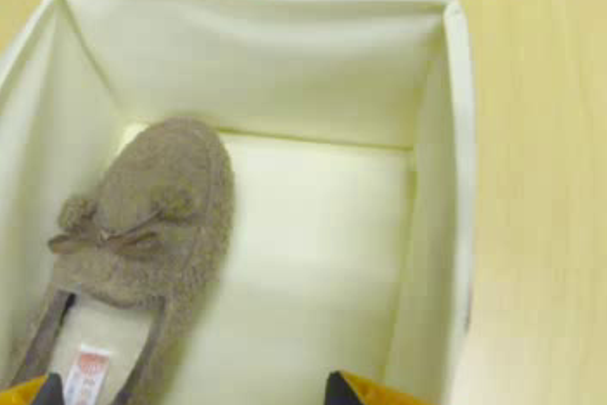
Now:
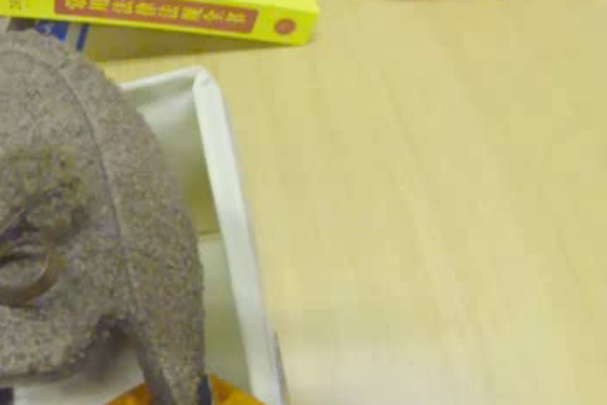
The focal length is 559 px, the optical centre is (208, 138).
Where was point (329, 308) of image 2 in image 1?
[478, 247]
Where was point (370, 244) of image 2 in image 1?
[529, 196]
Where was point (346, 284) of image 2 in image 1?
[499, 228]
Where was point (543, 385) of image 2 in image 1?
out of view
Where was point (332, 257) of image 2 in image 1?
[494, 199]
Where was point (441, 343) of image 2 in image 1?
[562, 307]
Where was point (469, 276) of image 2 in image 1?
[603, 250]
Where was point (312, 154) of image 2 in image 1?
[497, 97]
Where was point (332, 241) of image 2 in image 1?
[498, 184]
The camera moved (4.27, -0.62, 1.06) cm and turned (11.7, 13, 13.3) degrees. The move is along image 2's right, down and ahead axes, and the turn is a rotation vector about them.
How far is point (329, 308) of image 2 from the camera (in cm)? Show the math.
Match in image 1: (478, 247)
Lens distortion: too large to triangulate
Depth ≈ 30.2 cm
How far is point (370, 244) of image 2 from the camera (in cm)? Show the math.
Match in image 1: (529, 196)
Lens distortion: too large to triangulate
Depth ≈ 33.1 cm
